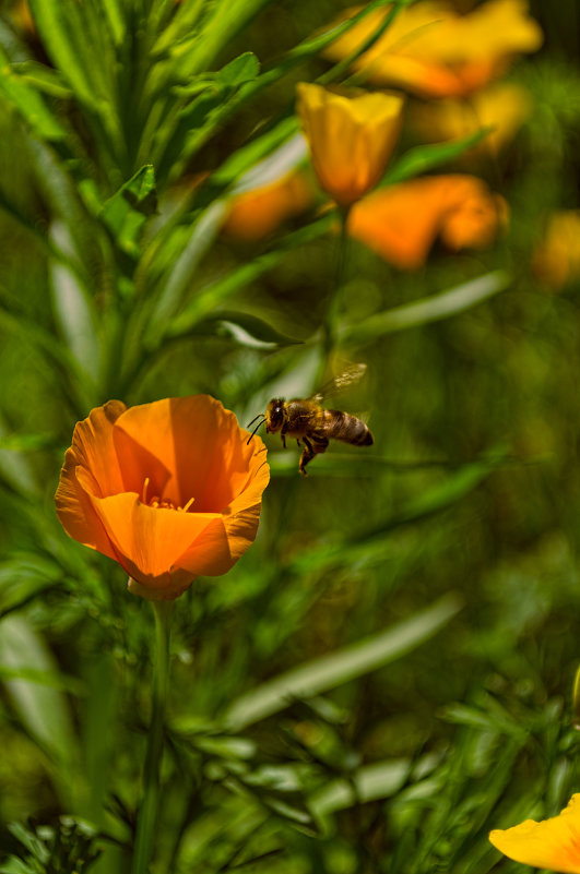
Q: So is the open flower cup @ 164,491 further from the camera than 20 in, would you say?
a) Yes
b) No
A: b)
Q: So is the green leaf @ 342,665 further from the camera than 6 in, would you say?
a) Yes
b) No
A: a)
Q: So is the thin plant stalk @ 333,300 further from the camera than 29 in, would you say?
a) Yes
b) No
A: b)
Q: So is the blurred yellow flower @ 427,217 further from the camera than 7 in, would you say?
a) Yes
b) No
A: a)
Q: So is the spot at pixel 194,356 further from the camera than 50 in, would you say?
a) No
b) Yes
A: a)
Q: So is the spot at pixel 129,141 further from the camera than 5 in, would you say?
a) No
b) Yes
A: b)
